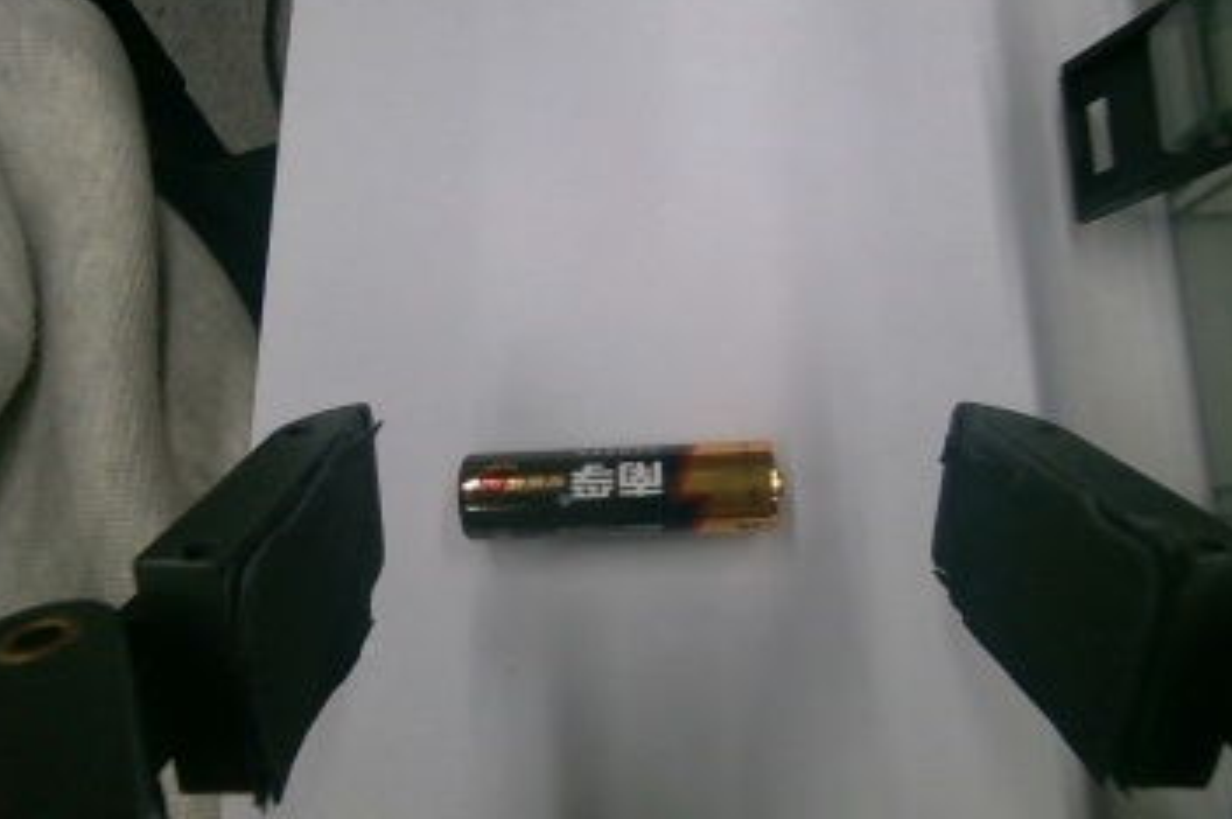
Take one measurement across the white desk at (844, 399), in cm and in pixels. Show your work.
True span ≈ 15.9 cm
Edges: (260, 399), (1188, 399)
Span in the image = 1188 - 260 = 928 px
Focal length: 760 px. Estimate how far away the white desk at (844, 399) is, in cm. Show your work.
Distance = focal length * true span / span in the image = 760 * 15.9 / 928 = 13.0 cm
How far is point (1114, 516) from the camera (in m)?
0.07
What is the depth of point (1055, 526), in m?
0.07
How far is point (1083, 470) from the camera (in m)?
0.07
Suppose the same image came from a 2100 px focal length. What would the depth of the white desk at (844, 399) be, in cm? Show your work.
Distance = focal length * true span / span in the image = 2100 * 15.9 / 928 = 36.0 cm
